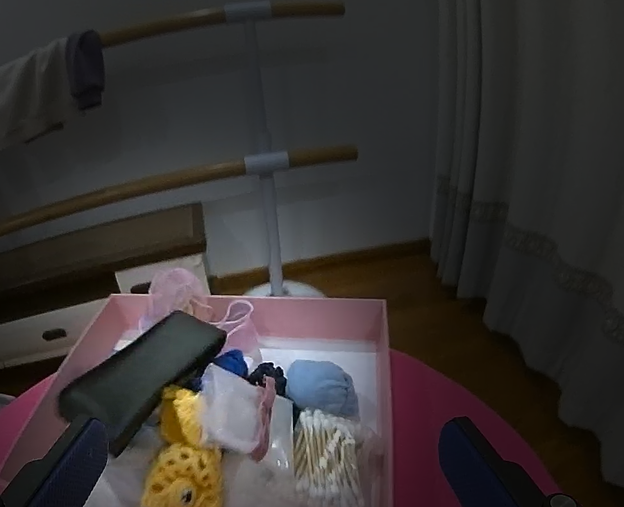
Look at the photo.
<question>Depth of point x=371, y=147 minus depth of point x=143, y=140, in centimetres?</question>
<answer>roughly 29 cm</answer>
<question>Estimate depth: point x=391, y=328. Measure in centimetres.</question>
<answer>roughly 147 cm</answer>
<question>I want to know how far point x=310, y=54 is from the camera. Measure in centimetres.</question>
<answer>roughly 136 cm</answer>
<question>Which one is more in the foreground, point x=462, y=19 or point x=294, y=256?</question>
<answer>point x=462, y=19</answer>
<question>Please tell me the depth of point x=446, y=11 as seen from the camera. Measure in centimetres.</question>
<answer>roughly 118 cm</answer>
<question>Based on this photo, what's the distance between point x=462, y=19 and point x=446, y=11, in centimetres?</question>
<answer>roughly 12 cm</answer>
